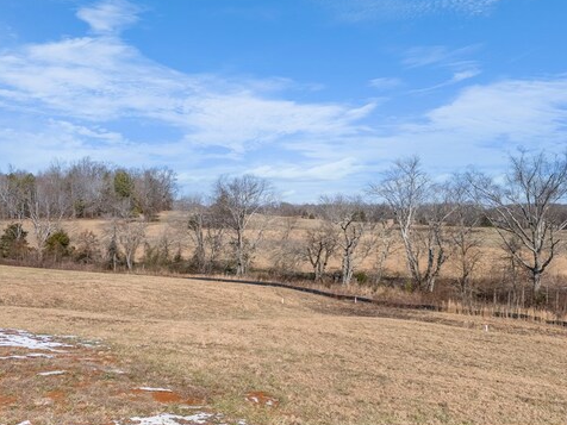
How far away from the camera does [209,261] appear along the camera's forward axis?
45.8 metres

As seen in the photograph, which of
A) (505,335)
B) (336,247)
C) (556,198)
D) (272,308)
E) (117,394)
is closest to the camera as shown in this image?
(117,394)

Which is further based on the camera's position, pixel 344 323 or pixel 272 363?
pixel 344 323

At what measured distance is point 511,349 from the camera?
566 inches

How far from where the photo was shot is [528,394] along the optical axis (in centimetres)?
934

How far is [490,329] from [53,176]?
3064 inches

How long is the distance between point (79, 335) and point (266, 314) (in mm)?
11308

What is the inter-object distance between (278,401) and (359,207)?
3466cm

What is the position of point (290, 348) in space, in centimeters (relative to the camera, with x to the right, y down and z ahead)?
(18, 359, 1273)

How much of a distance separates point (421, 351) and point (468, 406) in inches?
203

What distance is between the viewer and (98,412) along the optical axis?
671 centimetres

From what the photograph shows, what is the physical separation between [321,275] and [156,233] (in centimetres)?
1783

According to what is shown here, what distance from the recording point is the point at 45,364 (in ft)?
29.8

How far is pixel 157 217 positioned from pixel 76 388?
180ft

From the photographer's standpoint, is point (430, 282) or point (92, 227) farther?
point (92, 227)

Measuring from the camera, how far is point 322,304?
27835 mm

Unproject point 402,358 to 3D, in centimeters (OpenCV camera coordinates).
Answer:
(307, 379, 1235)

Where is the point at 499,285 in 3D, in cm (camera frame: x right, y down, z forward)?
(1568, 528, 3445)

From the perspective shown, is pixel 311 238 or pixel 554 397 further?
pixel 311 238

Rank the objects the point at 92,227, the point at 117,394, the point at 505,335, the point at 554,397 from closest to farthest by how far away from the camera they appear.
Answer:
the point at 117,394
the point at 554,397
the point at 505,335
the point at 92,227

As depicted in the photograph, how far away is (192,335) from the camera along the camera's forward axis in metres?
13.9

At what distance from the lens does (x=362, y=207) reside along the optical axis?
42119mm

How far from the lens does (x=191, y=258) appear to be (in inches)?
1825
